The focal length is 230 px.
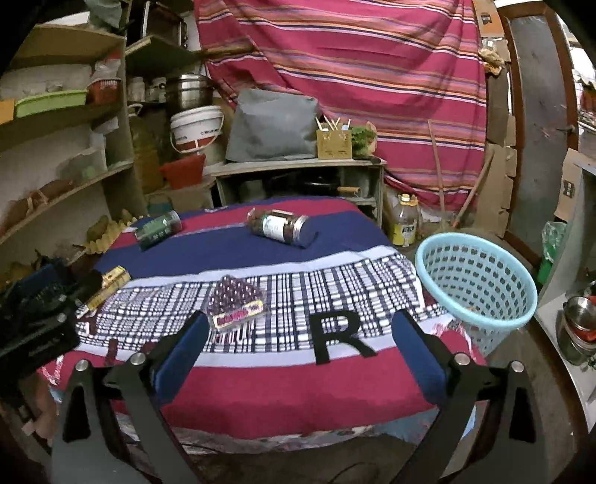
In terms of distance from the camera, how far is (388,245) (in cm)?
40.2

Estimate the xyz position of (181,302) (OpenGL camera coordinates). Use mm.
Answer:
(-180, -89, -313)

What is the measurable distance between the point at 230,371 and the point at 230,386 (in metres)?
0.019

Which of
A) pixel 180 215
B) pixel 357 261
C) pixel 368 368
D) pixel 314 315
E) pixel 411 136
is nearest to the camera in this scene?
pixel 368 368

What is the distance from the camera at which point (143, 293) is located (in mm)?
332

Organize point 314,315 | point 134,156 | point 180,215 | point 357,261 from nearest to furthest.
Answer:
1. point 314,315
2. point 357,261
3. point 180,215
4. point 134,156

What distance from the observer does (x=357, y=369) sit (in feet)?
0.669

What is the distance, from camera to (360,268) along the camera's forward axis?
1.134 ft

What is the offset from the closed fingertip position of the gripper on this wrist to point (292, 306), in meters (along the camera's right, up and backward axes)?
(-0.009, -0.044, -0.166)

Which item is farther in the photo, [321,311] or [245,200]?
[245,200]

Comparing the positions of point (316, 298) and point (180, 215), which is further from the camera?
point (180, 215)

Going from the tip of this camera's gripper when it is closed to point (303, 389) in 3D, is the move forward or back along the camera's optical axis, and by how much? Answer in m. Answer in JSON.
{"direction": "forward", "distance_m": 0.060}

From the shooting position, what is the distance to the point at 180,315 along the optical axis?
0.950ft

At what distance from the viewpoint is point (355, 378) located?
0.638 ft

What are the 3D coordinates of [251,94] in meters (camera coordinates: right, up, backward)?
(-0.228, 0.717, -0.906)

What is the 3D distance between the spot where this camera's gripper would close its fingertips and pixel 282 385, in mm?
123

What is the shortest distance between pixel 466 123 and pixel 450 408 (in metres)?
1.756

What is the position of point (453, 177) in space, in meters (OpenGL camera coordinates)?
(1.075, 0.468, -1.284)

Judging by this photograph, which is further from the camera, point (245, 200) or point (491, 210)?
point (491, 210)

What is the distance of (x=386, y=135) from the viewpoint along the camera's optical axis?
1212 mm

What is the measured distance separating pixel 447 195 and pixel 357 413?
160.4 cm

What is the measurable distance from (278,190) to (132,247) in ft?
2.685

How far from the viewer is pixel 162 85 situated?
845 mm

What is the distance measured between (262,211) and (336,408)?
38.7 cm

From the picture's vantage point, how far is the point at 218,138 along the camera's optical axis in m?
1.082

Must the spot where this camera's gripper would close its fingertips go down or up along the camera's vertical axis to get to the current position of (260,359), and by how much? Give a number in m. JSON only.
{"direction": "down", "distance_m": 0.087}

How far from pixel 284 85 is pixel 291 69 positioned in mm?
111
